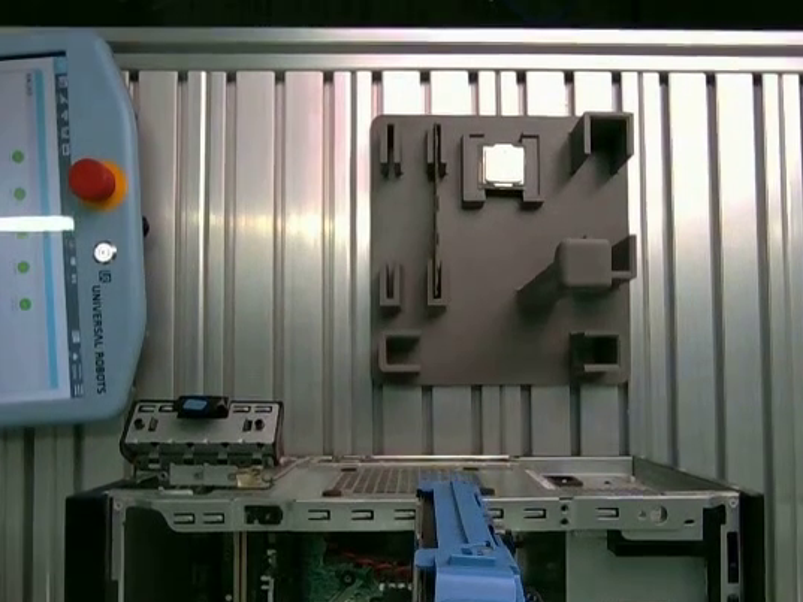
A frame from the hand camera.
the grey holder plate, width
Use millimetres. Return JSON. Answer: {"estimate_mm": 200}
